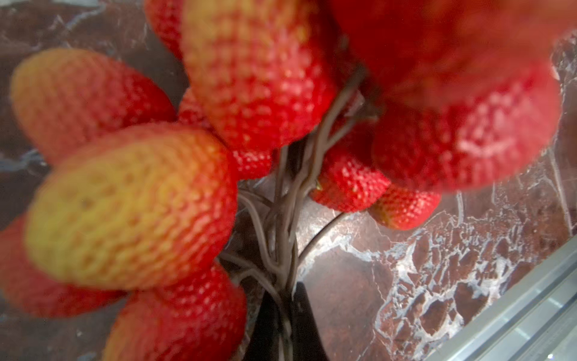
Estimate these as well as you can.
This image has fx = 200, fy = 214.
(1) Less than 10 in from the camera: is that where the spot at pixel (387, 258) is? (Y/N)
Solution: Y.
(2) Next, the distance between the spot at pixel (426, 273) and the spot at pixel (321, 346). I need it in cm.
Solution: 11.6
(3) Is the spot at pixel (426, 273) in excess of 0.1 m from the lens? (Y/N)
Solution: Y.
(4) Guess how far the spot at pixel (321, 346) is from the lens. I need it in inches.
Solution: 2.4
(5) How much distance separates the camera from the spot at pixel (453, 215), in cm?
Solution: 14.6
